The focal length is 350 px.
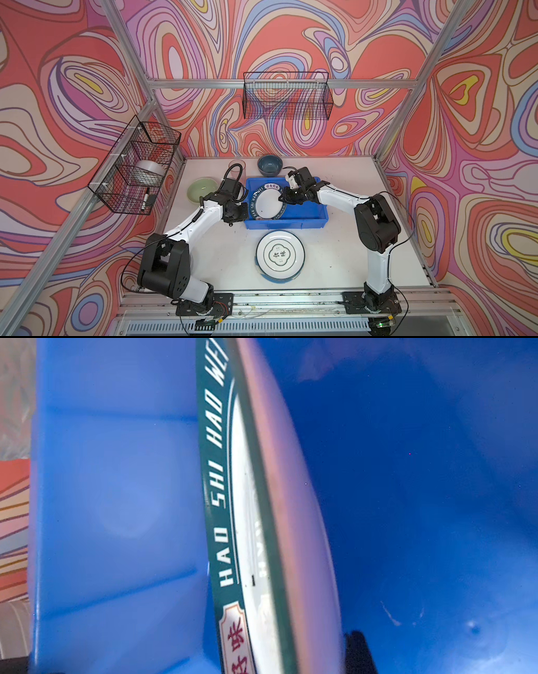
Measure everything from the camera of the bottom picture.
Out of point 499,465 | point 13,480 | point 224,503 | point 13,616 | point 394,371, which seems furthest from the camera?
point 13,480

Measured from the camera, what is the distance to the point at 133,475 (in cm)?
21.5

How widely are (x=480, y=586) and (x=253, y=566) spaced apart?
96 millimetres

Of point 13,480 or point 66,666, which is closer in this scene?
point 66,666

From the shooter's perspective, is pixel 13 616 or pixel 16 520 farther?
pixel 16 520

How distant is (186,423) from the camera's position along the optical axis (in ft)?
0.732

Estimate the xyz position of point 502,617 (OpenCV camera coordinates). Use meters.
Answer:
(0.087, 0.039, 0.123)

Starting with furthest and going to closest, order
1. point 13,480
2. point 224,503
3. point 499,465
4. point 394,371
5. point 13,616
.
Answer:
point 13,480
point 13,616
point 224,503
point 394,371
point 499,465

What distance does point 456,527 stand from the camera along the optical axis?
13.1 cm

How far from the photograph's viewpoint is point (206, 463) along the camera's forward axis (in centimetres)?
18.2

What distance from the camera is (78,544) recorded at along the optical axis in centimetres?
20.8

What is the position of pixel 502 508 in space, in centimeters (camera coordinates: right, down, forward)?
(8.6, 0.2, 11.7)

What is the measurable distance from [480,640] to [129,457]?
190 mm

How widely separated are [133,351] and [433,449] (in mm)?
151

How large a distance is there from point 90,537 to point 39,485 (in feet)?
0.117

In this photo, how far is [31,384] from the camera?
209 millimetres

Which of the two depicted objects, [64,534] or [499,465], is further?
[64,534]

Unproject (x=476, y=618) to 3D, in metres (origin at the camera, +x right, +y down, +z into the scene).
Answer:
(0.081, 0.041, 0.131)

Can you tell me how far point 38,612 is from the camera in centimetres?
20.8

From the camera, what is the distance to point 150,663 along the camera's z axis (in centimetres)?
25.1

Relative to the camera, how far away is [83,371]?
0.578 feet

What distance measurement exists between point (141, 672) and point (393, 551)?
0.577ft

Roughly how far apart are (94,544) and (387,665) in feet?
0.528
